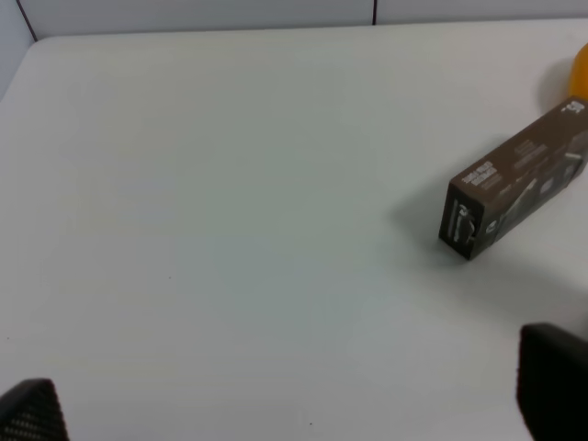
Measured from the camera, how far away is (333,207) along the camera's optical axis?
47.0 centimetres

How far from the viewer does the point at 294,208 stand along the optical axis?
47.2 cm

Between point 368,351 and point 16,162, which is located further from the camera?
point 16,162

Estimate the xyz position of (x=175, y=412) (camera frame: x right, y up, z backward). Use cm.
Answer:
(-7.4, -12.4, -35.9)

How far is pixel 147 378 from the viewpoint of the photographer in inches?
14.73

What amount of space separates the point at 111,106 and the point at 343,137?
24.1cm

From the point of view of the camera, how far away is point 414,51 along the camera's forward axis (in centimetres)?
62.0

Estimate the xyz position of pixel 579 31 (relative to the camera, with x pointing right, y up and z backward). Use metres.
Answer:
(0.320, 0.208, -0.630)

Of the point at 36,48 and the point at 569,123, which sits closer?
the point at 569,123

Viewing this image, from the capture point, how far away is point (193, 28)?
25.96 inches

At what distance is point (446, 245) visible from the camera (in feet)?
1.438

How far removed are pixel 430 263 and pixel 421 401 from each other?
0.111m

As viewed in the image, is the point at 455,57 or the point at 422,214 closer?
the point at 422,214

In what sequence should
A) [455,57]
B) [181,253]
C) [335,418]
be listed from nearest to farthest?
[335,418] < [181,253] < [455,57]

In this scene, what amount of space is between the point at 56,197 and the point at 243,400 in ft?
0.840

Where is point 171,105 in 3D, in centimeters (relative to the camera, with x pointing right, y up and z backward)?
(-12.4, 11.5, -57.4)

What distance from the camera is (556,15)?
63.6 centimetres

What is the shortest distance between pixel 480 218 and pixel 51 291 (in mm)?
317

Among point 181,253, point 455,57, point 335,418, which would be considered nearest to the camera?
point 335,418

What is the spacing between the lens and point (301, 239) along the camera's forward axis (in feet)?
1.471

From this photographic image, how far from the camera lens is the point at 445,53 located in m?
0.615

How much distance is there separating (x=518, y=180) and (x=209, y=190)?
25.0 cm

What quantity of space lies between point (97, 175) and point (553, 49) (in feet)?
1.616
